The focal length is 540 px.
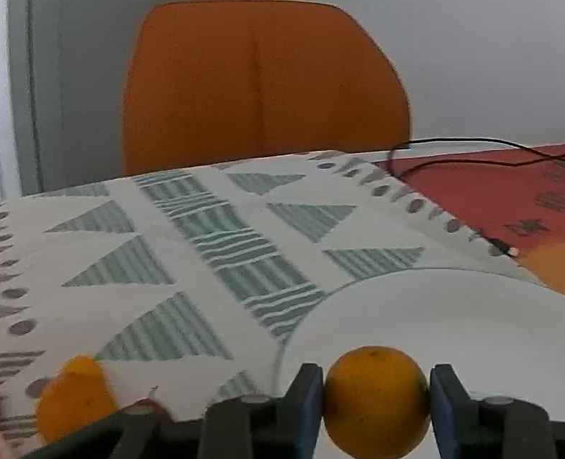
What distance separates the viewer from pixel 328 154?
59.6 cm

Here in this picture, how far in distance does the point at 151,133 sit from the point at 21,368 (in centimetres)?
46.3

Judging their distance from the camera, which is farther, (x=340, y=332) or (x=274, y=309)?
(x=274, y=309)

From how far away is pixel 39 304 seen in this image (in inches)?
12.83

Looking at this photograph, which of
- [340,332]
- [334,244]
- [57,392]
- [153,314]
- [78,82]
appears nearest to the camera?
[57,392]

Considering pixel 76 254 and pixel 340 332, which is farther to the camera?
pixel 76 254

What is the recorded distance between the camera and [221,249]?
0.399m

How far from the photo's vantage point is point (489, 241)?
17.12 inches

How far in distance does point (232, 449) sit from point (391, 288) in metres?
0.232

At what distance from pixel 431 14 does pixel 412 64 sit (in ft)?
0.449

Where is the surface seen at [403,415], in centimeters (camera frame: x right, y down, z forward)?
(2.9, 4.7, 12.5)

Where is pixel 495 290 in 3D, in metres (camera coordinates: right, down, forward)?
(0.130, 0.038, 0.308)

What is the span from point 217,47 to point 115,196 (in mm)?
382

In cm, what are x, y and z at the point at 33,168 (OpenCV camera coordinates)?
(-81.0, -19.9, 158.2)

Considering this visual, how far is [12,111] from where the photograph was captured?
58.00 inches

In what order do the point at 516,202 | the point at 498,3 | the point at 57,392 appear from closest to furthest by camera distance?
the point at 57,392, the point at 516,202, the point at 498,3

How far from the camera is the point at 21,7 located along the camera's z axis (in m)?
1.353

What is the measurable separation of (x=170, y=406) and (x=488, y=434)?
7.85 inches

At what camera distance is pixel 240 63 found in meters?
0.802

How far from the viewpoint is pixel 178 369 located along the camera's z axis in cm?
28.2

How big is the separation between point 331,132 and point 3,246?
0.585 metres

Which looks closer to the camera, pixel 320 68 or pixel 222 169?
pixel 222 169

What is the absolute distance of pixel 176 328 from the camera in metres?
0.312
